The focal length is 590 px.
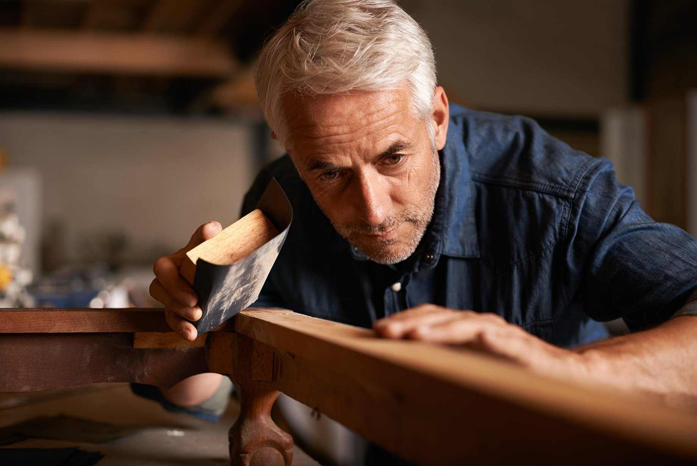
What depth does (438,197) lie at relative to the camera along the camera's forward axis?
1263 millimetres

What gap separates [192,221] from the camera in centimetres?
760

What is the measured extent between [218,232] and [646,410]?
2.34 ft

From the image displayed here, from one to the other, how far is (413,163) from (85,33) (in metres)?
5.09

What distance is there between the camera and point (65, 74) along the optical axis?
643cm

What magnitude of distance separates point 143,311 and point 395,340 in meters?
0.49

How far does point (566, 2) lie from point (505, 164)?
16.5 feet

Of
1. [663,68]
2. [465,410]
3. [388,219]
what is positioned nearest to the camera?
[465,410]

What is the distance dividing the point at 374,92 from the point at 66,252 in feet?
23.5

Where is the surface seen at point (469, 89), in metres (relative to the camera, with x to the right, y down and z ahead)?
(1.09, -1.29, 5.29)

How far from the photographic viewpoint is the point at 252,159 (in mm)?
7910

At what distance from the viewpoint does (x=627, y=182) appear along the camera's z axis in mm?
5090

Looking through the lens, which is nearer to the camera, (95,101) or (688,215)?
(688,215)

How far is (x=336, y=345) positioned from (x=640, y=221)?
0.76m

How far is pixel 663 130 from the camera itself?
4.95 metres

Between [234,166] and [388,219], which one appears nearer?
[388,219]

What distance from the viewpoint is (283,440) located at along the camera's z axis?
36.7 inches

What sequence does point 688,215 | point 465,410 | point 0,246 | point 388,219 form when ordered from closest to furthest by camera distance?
point 465,410
point 388,219
point 0,246
point 688,215

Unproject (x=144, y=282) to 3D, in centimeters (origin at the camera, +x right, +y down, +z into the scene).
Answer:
(-192, 46, 552)

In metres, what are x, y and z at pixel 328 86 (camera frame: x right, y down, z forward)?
(-0.03, -0.25, 1.02)

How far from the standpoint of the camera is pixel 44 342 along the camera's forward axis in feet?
2.89

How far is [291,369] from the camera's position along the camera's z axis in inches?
31.9

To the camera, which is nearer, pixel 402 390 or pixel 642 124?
pixel 402 390
